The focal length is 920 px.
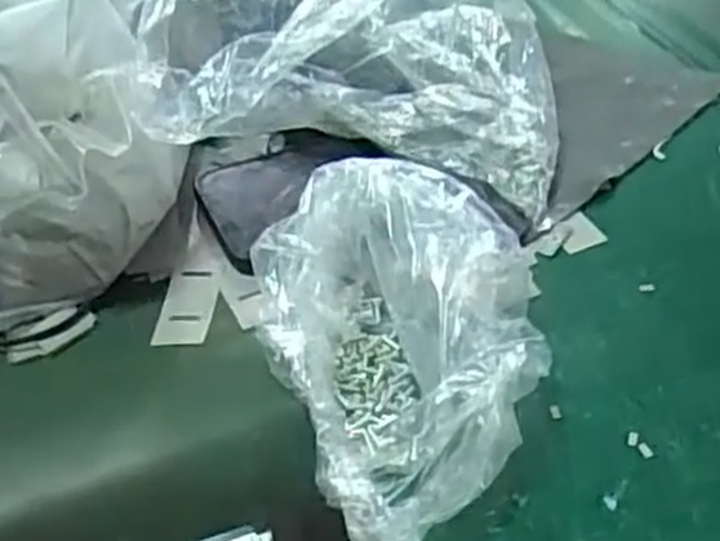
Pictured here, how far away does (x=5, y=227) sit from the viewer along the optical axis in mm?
409

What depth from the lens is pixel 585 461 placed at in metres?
0.368

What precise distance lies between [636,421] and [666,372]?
3.1 cm

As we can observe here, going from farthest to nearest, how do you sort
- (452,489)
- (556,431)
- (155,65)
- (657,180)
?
(657,180)
(155,65)
(556,431)
(452,489)

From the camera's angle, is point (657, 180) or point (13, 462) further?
point (657, 180)

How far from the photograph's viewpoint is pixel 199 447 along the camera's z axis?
38.4 cm

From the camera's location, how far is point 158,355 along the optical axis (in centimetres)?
41.8

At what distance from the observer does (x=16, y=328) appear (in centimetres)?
42.9

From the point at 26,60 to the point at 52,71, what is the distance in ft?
0.042

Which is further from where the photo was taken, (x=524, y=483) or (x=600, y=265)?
(x=600, y=265)

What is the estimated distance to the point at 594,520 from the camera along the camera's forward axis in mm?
349

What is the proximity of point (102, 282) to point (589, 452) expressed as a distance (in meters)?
0.232

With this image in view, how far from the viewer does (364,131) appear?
19.27 inches

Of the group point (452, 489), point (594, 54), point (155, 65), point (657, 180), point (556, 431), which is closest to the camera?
point (452, 489)

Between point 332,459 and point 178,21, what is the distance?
0.898 ft

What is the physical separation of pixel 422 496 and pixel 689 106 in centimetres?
30.9

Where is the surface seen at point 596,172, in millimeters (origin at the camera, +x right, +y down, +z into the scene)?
(125, -52, 489)

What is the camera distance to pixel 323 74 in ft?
1.603

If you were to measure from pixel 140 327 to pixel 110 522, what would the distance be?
0.324 ft

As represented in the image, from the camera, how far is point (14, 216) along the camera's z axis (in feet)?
1.329

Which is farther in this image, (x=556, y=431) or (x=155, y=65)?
(x=155, y=65)

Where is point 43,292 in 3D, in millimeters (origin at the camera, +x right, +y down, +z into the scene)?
(-147, 10, 426)

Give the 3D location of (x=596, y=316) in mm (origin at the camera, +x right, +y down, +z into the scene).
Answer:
(108, 21, 422)
